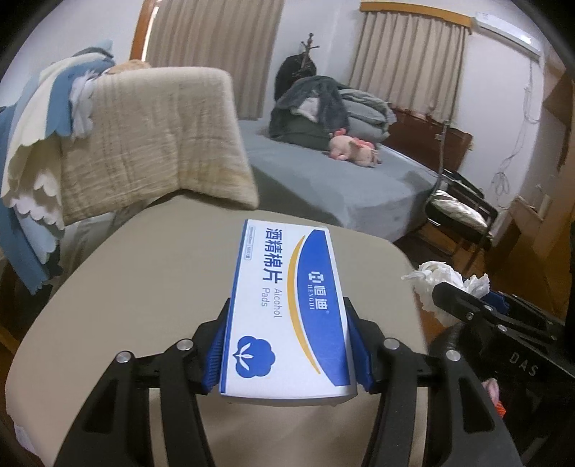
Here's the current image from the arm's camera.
the spot at pixel (424, 180)/the beige table at (143, 280) closer to camera - The beige table at (143, 280)
measured depth of the spot at pixel (274, 296) - 10.0 cm
